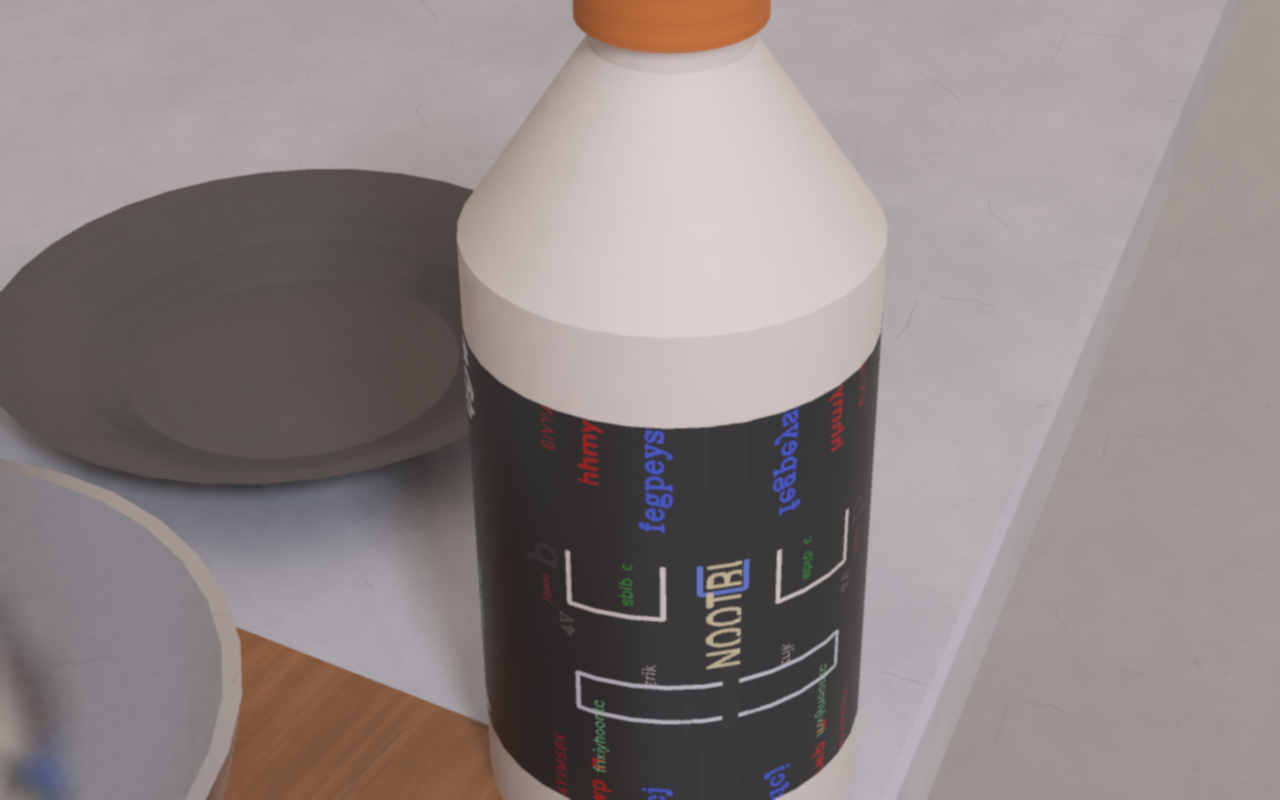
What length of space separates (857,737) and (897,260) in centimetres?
18.3

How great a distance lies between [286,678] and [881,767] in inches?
4.67

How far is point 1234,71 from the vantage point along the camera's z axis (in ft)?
6.96

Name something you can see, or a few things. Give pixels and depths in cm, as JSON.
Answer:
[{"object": "plate", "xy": [246, 329], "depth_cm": 52.5}]

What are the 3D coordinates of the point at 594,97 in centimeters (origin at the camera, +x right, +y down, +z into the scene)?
(-0.7, -4.5, 31.8)

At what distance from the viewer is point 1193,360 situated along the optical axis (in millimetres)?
1681

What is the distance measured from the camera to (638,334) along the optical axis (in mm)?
315

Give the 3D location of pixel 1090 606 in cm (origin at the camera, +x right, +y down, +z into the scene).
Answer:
(30.2, 13.9, 142.9)

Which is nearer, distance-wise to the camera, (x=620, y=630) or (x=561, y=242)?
(x=561, y=242)

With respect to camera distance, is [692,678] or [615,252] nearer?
[615,252]

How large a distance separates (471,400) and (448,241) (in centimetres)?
20.0

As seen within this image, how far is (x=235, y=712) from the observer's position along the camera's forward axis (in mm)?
331

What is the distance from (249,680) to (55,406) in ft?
0.31

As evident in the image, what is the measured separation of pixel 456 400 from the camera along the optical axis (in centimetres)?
49.0

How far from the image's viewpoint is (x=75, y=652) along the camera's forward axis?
0.39 metres

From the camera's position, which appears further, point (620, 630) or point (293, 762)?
point (293, 762)

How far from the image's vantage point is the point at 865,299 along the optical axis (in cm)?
33.0

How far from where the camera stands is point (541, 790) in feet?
1.24
